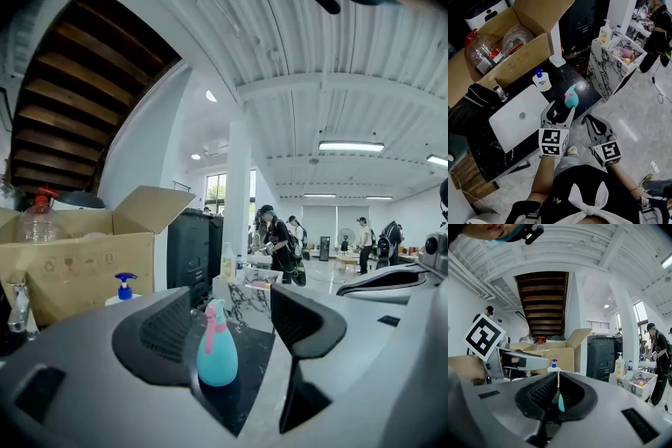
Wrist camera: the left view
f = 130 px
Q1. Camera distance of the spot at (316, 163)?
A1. The spot at (316, 163) sits about 212.7cm away.

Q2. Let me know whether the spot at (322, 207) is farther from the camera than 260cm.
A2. yes

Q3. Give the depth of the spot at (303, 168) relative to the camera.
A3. 309.4cm.

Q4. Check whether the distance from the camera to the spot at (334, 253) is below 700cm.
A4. yes

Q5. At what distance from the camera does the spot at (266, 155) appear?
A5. Roughly 279.3cm from the viewpoint.

